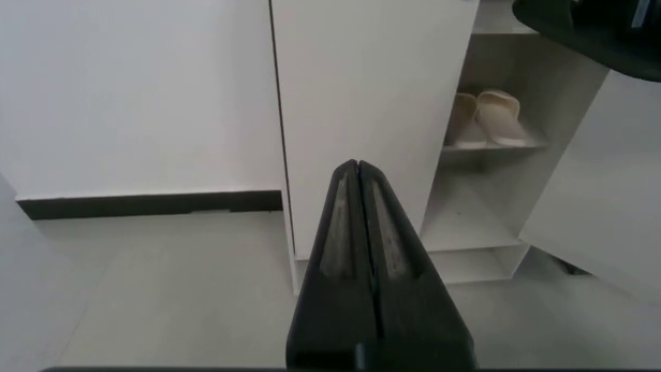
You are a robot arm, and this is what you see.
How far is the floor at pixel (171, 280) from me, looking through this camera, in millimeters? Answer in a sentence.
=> Seen from the camera, the floor at pixel (171, 280) lies at a depth of 768 millimetres.
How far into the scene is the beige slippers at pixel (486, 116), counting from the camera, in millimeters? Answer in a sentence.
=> The scene depth at the beige slippers at pixel (486, 116) is 628 millimetres.
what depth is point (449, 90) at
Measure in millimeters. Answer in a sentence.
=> Seen from the camera, point (449, 90) lies at a depth of 457 millimetres.
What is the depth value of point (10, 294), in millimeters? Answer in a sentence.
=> The range from the camera to point (10, 294) is 734 millimetres.
